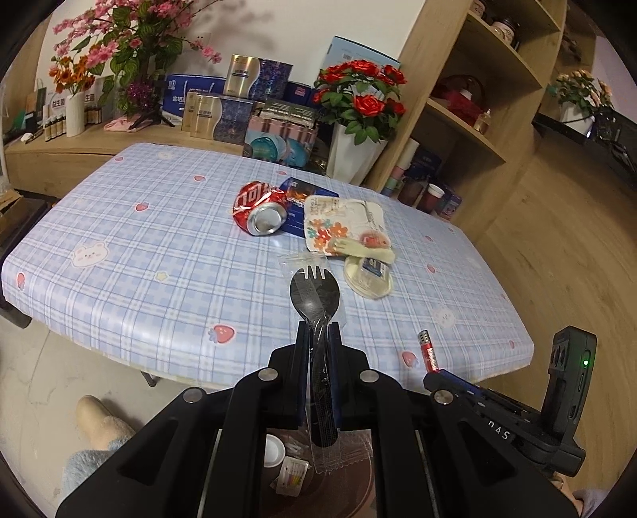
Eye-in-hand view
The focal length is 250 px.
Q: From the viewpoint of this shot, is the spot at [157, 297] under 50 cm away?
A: yes
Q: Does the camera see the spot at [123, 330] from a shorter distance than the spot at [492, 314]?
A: yes
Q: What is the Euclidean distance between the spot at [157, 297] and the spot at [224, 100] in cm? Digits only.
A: 71
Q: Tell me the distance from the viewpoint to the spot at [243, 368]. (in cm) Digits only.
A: 24
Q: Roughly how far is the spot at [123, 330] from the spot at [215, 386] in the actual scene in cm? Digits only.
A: 13
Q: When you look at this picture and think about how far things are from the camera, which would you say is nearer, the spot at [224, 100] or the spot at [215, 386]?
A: spot at [215, 386]
